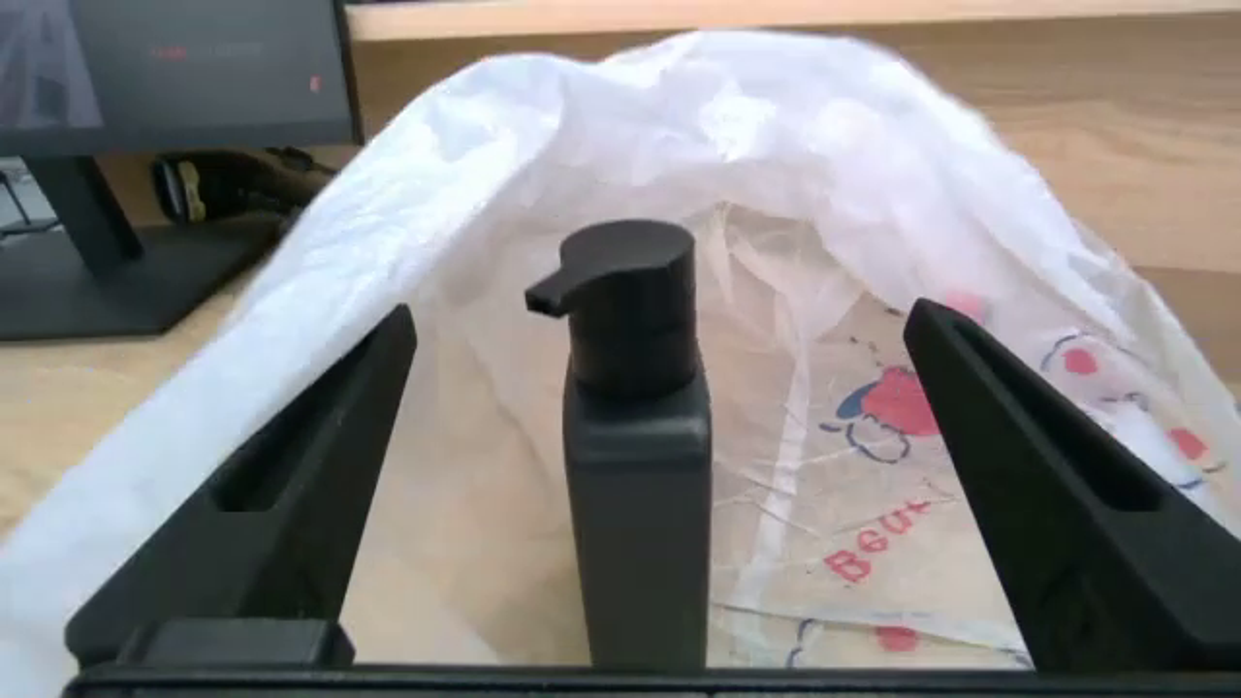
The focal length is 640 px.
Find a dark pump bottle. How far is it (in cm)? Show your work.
Position in the image: (617, 287)
Edge pixels: (564, 454), (711, 439)
Span in the image = sqrt((711 - 564)**2 + (454 - 439)**2) = 148 px
Real span ~ 3.2 cm
Distance = focal length * real span / span in the image = 640 * 3.2 / 148 = 13.8 cm
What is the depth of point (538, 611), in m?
0.219
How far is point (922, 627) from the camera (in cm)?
20.8
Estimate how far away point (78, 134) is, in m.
0.407
